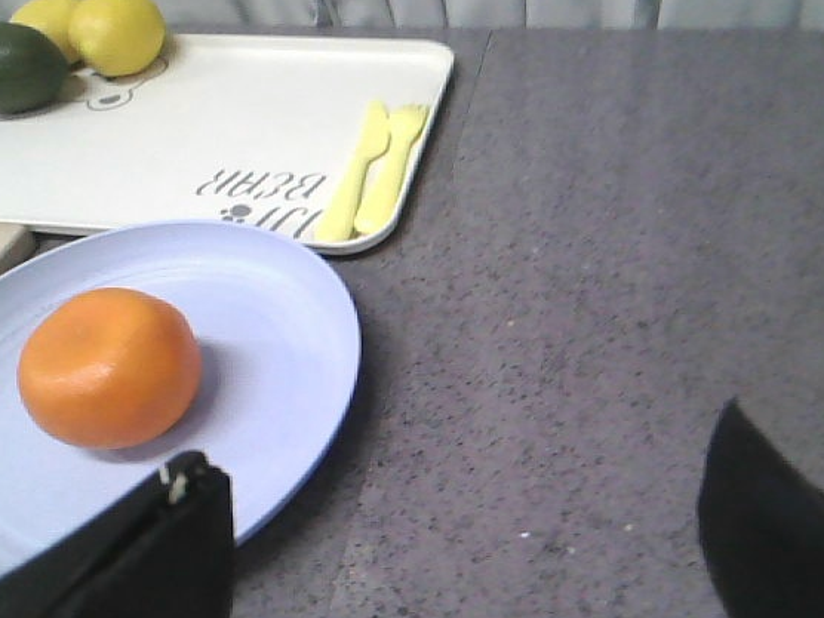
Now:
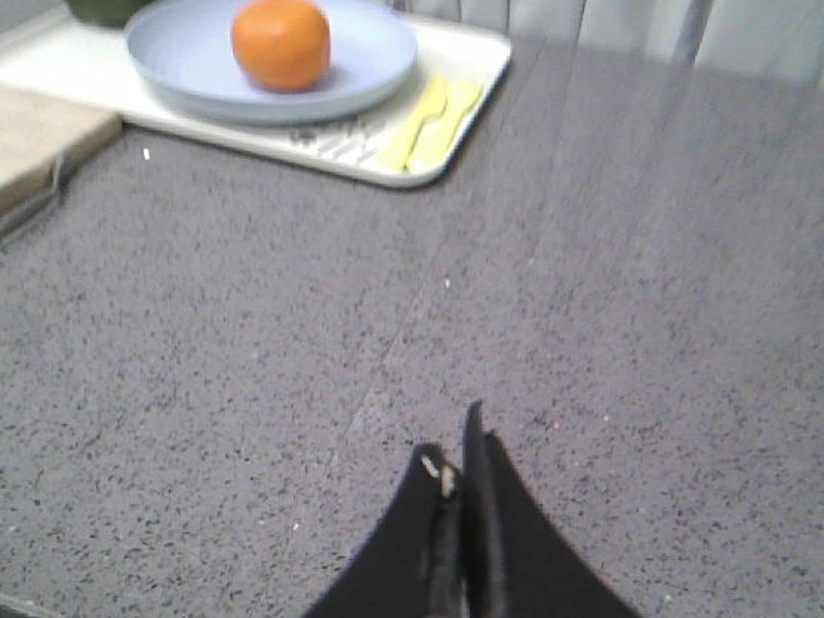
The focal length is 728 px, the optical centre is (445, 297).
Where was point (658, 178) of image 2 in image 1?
[640, 182]
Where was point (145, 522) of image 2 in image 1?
out of view
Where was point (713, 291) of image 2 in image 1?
[725, 321]
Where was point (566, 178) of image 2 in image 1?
[537, 203]
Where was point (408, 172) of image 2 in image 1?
[357, 237]
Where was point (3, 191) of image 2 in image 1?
out of view
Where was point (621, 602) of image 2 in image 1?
on the gripper
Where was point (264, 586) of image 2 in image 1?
out of view
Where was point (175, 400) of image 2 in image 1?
hidden
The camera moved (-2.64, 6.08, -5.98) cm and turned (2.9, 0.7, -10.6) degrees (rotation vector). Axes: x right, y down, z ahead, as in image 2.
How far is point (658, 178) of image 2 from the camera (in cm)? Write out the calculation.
Match in image 1: (640, 182)
Lens distortion: small
Corrected for the turn = (640, 182) rotated by (-2.9, -0.7, 10.6) degrees = (644, 256)
Shift in y = 256 - 178 = 78 px
Pixels from centre = 256 - 297 = -41 px
Depth = (focal length × move down - pixels from centre × move ahead) / shift = (728 × 6.08 - (-41) × (-5.98)) / 78 = (4426.24 - 245.18) / 78 = 4181.06 / 78 = 53.6 cm
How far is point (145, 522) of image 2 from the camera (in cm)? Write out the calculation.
Match in image 1: out of view, so can't triangulate
Estimated depth ≈ 29.0 cm
